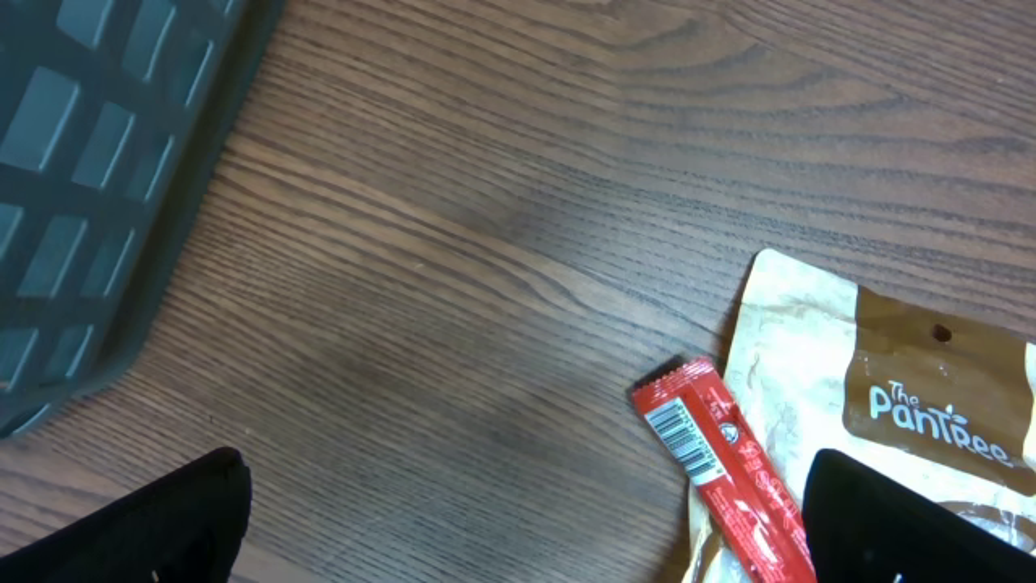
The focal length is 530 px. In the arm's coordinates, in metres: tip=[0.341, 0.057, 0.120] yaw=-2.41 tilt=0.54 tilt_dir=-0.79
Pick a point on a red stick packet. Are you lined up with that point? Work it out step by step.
Red stick packet: pixel (685, 404)
Where the gripper would land: (526, 397)
Offset right in the picture ≈ 0.062 m
Offset up in the picture ≈ 0.001 m
Picture right, in the arm's axes = (cos(yaw), sin(yaw)) = (cos(-2.41), sin(-2.41)) = (-0.744, -0.668)
Picture up, in the arm's axes = (-sin(yaw), cos(yaw)) = (0.668, -0.744)
Move = offset right × picture right + offset up × picture up = 0.062 × (-0.744, -0.668) + 0.001 × (0.668, -0.744) = (-0.045, -0.042) m
Target = tip + move = (0.341, 0.057) + (-0.045, -0.042) = (0.296, 0.015) m
Distance to move = √((-0.045)² + (-0.042)²) = 0.062 m
Lined up (within 0.02 m)? 0.062 ≥ 0.02, so no
